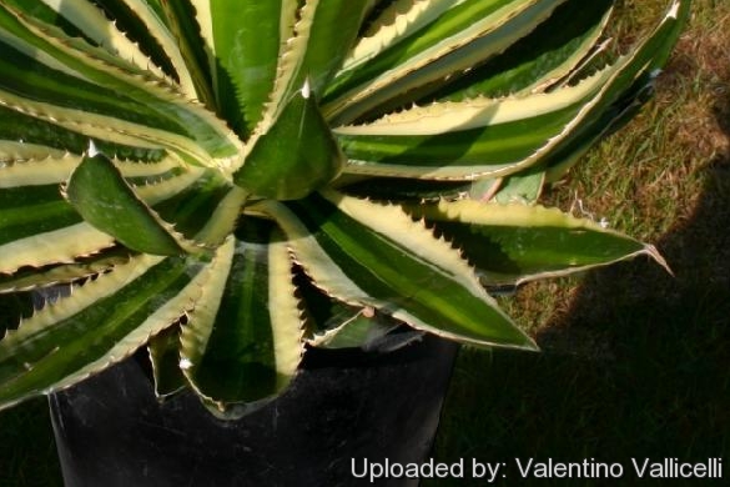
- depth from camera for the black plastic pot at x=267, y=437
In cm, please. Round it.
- The black plastic pot at x=267, y=437 sits about 125 cm away.
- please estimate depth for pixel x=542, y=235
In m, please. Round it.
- About 1.21 m from the camera.
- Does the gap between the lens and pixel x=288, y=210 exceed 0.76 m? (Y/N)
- Y
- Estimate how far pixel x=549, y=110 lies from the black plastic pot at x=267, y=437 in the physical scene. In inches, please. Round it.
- Around 10 in.
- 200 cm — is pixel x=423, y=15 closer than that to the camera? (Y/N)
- Y
